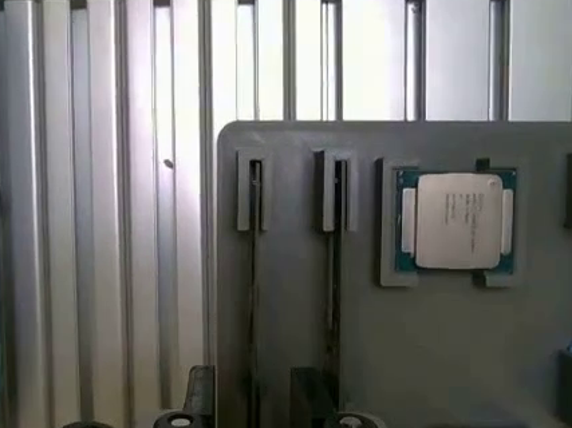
[request] Measured side to side, is the processor chip seen at <458, 205> larger than 1.1 inches? Return a boolean.
[reply] True
[request] So how far away from us is the processor chip seen at <458, 205> in this picture (inches)? Round it. Don't use digits.
[reply] Nine inches.
